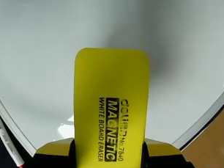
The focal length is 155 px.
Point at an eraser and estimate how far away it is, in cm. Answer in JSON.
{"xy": [110, 114], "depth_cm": 9.1}
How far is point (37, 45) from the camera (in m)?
0.196
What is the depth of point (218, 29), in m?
0.197
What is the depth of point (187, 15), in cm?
19.6
